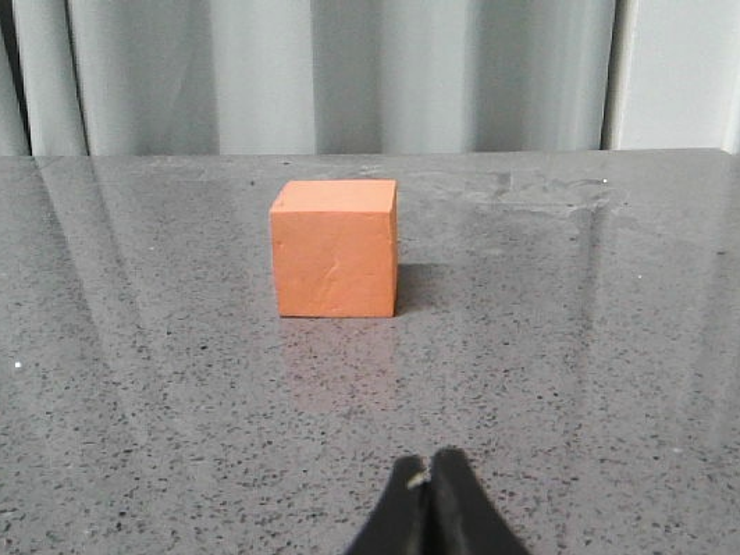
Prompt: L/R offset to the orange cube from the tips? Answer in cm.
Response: left by 5.0cm

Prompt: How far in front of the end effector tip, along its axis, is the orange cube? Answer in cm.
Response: 24.0cm

